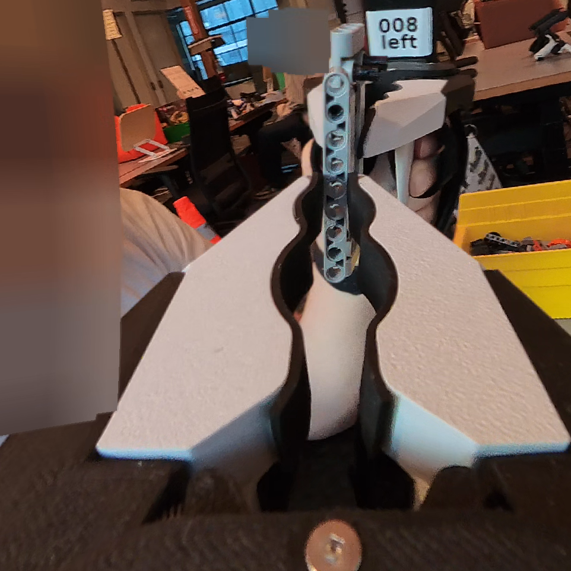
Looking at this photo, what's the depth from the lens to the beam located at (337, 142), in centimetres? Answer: 13.9 centimetres.
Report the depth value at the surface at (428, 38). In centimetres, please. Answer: 26.7 centimetres.
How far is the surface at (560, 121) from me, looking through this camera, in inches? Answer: 60.7 inches.
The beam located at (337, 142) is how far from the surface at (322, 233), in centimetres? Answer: 2.8 centimetres.
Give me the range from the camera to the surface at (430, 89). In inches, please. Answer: 7.9 inches.
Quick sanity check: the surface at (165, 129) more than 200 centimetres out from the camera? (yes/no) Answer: Yes.
